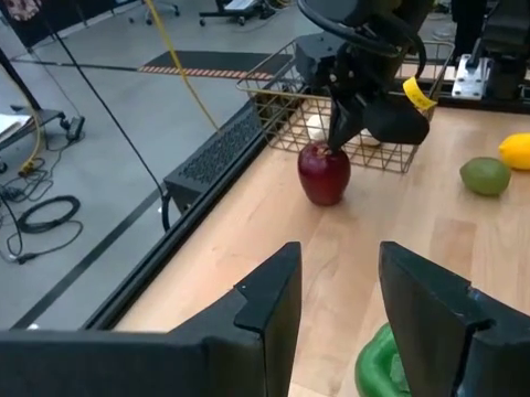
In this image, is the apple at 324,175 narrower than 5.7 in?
Yep.
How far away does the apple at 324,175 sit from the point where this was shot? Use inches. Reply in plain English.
In camera coordinates, the apple at 324,175 has a depth of 17.7 in.
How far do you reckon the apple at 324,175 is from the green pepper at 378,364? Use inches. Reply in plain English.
The actual distance between the apple at 324,175 and the green pepper at 378,364 is close to 9.7 in.
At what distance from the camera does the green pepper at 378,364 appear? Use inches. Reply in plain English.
Along the camera's viewing axis, the green pepper at 378,364 is 10.3 in out.
